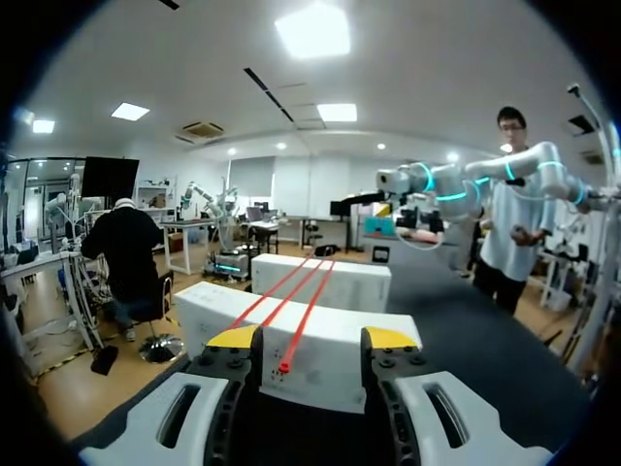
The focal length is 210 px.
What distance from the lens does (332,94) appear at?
2.34m

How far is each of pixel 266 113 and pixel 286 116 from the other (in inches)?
14.89

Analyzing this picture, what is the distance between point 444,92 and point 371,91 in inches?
39.90

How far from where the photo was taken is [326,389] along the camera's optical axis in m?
0.17

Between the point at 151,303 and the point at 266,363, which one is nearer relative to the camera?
the point at 266,363

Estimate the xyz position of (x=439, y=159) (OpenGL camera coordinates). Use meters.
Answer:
(3.245, 2.106, -4.371)

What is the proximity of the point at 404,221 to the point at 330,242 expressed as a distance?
195.1 cm

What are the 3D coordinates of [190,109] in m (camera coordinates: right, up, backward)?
(-1.984, 2.095, -2.340)

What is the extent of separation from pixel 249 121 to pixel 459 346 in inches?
161.15

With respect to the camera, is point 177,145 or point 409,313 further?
point 177,145

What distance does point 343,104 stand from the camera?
2.59 meters

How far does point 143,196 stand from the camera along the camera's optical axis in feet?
10.14

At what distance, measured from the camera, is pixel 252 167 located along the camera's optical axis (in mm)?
5657

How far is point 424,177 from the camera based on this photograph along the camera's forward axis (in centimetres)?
56.2

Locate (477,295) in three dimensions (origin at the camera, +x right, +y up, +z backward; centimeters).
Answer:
(53.0, -18.0, -49.6)

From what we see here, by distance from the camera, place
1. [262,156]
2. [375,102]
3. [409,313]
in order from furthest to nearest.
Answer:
[262,156]
[375,102]
[409,313]

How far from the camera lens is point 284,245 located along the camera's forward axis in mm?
5057

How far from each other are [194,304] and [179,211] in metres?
5.12

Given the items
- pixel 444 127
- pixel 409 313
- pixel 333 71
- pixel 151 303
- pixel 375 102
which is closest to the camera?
pixel 409 313

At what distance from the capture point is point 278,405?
178 millimetres

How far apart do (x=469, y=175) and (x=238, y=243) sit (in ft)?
16.75

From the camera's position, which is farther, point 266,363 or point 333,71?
point 333,71

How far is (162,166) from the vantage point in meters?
3.61
